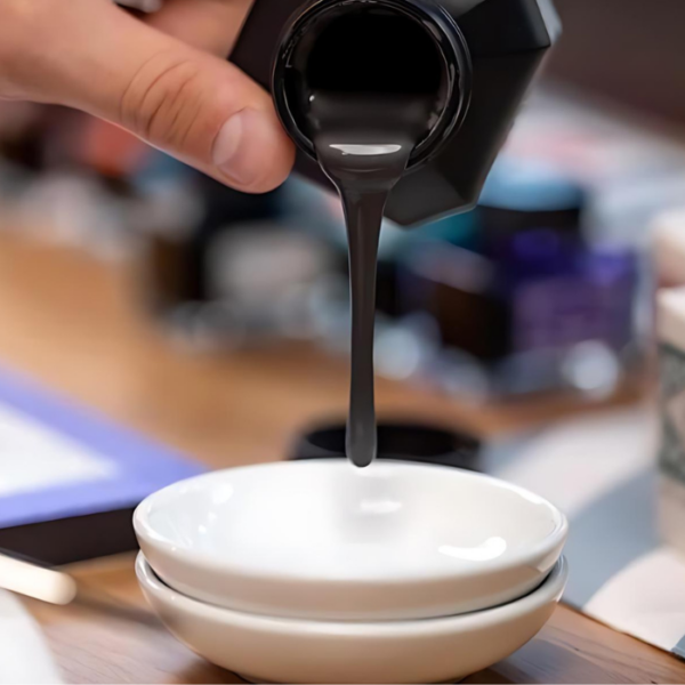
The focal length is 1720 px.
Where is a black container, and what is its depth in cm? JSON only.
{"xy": [397, 445], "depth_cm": 47.9}
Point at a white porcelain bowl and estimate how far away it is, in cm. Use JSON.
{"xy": [352, 641], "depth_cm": 33.1}
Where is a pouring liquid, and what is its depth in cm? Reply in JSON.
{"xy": [365, 191], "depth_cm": 37.5}
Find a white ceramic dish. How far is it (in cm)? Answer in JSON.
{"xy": [349, 541], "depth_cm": 39.1}
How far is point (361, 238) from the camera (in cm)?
37.7
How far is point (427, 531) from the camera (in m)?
0.389
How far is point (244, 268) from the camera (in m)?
0.692
